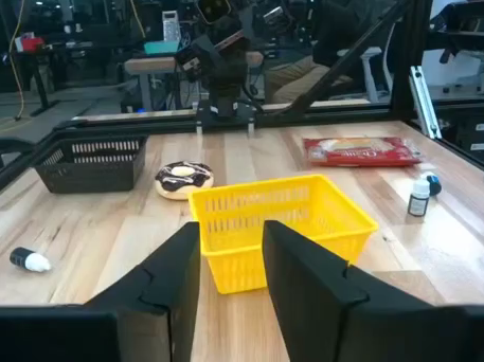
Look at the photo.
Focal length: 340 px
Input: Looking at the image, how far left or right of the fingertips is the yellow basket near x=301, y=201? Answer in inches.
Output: 4.0in right
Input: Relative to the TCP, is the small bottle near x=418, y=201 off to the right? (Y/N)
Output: Y
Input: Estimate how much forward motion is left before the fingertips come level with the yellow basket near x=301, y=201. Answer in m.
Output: 0.263m
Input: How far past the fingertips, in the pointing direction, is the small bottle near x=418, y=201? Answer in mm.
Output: 264mm
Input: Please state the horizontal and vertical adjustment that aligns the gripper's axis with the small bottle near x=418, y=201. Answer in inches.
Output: 9.4in right, 4.3in down
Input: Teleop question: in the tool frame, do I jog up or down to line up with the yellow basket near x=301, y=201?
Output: down
